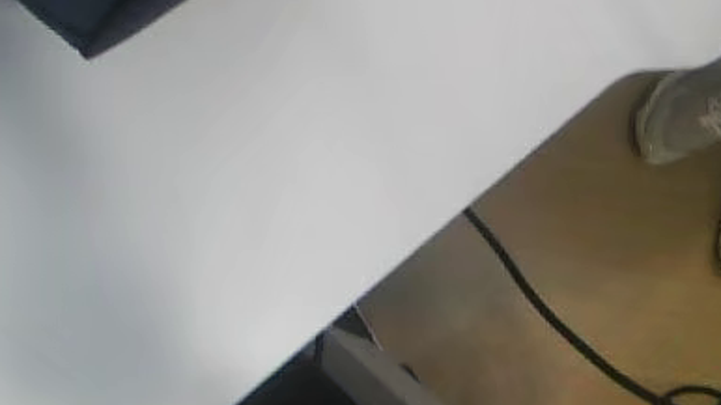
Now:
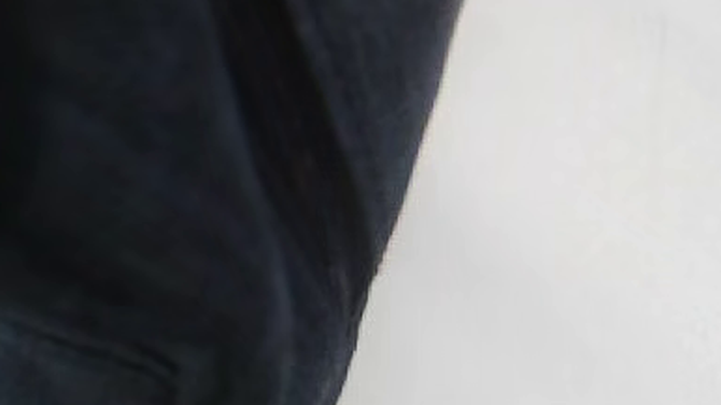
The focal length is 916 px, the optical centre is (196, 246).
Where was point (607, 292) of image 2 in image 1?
[413, 40]
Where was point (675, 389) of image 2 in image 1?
[430, 112]
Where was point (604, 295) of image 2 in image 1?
[411, 42]
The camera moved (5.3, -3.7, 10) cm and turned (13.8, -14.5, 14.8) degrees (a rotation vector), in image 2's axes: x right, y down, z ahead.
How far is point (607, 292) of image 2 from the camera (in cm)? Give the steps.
Same point in image 1: (413, 40)
Lens distortion: small
Without the rotation = (413, 40) rotated by (-13.8, 14.5, -14.8) degrees = (628, 172)
Parallax in y = 172 − 292 = -120 px
Pixels from centre = 172 − 246 = -74 px
Depth = (focal length × move down − pixels from centre × move ahead) / parallax = (916 × (-3.7) − (-74) × 10) / (-120) = (-3389.2 − (-740)) / (-120) = -2649.2 / (-120) = 22.1 cm
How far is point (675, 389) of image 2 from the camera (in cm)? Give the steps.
Same point in image 1: (430, 112)
Lens distortion: small
Without the rotation = (430, 112) rotated by (-13.8, 14.5, -14.8) degrees = (674, 238)
Parallax in y = 238 − 389 = -151 px
Pixels from centre = 238 − 246 = -8 px
Depth = (focal length × move down − pixels from centre × move ahead) / parallax = (916 × (-3.7) − (-8) × 10) / (-151) = (-3389.2 − (-80)) / (-151) = -3309.2 / (-151) = 21.9 cm
